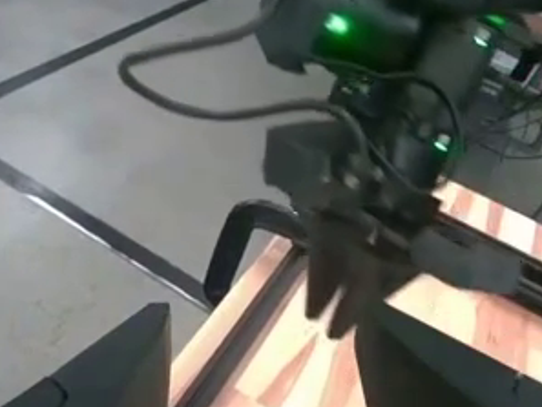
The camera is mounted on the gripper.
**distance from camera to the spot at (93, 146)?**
2.06 meters

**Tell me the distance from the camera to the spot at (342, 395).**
0.51 meters

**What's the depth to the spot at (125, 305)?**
1.57 meters

